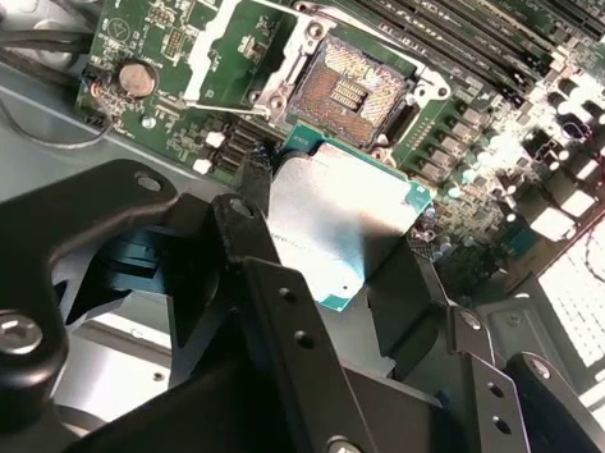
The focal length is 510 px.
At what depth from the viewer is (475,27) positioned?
278 millimetres

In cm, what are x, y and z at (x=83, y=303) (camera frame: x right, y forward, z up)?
(-4.5, 10.3, -1.6)

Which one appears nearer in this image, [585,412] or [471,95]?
[585,412]

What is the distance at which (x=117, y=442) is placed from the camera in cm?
5.9

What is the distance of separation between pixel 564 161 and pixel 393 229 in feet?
0.71

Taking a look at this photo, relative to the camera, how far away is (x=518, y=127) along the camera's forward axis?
0.31 m

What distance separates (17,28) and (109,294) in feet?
0.88

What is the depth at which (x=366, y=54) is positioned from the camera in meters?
0.29

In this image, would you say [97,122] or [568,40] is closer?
[568,40]

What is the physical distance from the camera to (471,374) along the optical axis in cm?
9.5

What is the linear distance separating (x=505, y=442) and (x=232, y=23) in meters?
0.26

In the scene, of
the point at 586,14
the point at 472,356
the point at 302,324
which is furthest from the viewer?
the point at 586,14

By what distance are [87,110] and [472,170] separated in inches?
9.53

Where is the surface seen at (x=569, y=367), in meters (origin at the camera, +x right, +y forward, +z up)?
(0.148, 0.278, -0.078)

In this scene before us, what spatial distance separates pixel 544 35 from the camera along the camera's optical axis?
0.916 feet

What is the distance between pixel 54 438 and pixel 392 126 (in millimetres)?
278

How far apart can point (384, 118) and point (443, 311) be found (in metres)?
0.20

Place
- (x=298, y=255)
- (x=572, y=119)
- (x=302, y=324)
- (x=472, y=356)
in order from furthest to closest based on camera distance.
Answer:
(x=572, y=119) > (x=298, y=255) > (x=472, y=356) > (x=302, y=324)

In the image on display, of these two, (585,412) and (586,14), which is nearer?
(585,412)

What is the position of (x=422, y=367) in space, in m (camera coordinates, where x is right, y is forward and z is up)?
(0.027, 0.114, -0.032)

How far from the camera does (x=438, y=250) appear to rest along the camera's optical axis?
1.169 feet

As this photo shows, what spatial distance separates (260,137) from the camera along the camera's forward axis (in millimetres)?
315

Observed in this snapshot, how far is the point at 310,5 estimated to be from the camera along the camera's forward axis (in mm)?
274
